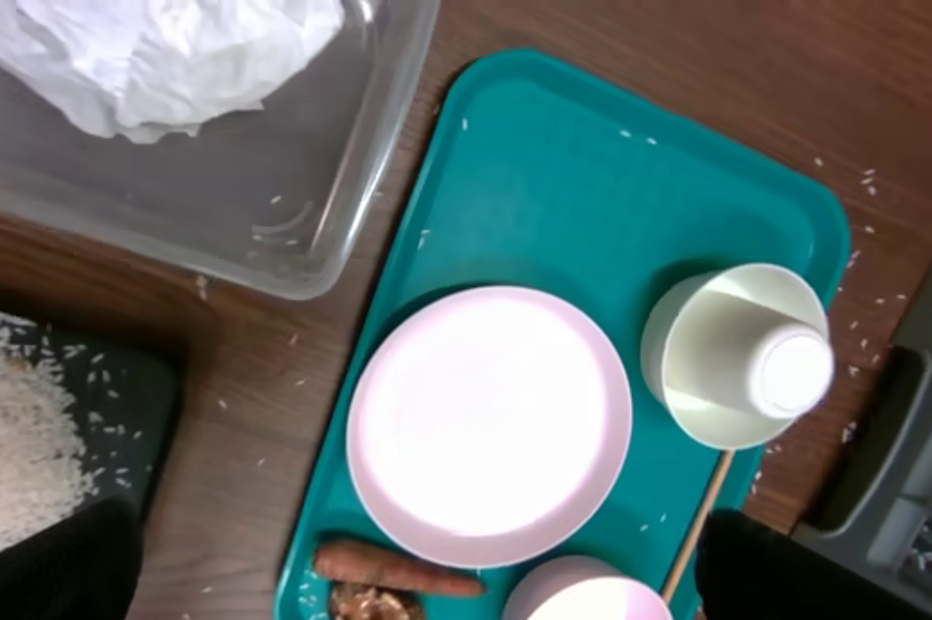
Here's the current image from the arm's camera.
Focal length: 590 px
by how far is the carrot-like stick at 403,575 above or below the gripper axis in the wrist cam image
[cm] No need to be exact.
Down by 24 cm.
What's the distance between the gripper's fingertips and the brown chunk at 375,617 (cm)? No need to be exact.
Roughly 32 cm.
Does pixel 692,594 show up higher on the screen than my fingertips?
No.
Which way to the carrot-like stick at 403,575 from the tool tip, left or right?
Left.
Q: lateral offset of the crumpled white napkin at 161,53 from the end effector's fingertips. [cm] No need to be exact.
Left by 12 cm.
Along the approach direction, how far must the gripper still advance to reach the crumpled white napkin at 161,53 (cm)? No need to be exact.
Roughly 23 cm.
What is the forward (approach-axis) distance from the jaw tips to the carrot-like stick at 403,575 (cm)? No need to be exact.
Roughly 19 cm.
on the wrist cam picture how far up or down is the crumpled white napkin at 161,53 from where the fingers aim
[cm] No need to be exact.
Up by 7 cm.
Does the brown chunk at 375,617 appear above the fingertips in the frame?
No.
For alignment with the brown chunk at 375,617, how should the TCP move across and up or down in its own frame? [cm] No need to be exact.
Left by 3 cm, then down by 26 cm.
